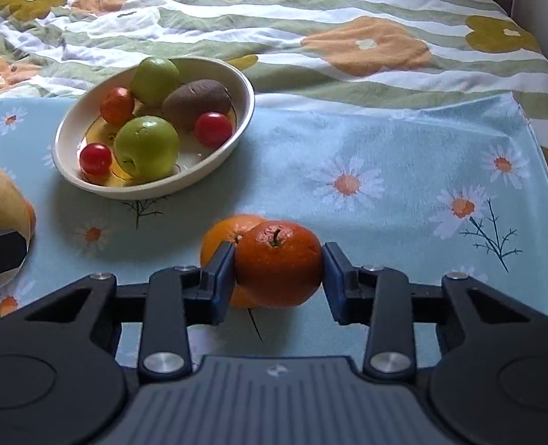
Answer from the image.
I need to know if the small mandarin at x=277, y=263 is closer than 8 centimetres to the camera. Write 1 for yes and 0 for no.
0
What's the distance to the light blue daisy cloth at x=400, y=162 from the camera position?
The camera depth at the light blue daisy cloth at x=400, y=162 is 32.1 centimetres.
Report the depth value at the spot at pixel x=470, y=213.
Measured from the camera, the spot at pixel x=470, y=213 is 28.2 centimetres away.
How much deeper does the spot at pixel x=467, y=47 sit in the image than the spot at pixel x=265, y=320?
The difference in camera distance, the spot at pixel x=467, y=47 minus the spot at pixel x=265, y=320, is 49.9 centimetres.
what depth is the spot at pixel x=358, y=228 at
The camera depth at the spot at pixel x=358, y=228 is 28.4 centimetres.
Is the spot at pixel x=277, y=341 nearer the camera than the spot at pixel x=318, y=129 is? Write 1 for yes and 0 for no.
1
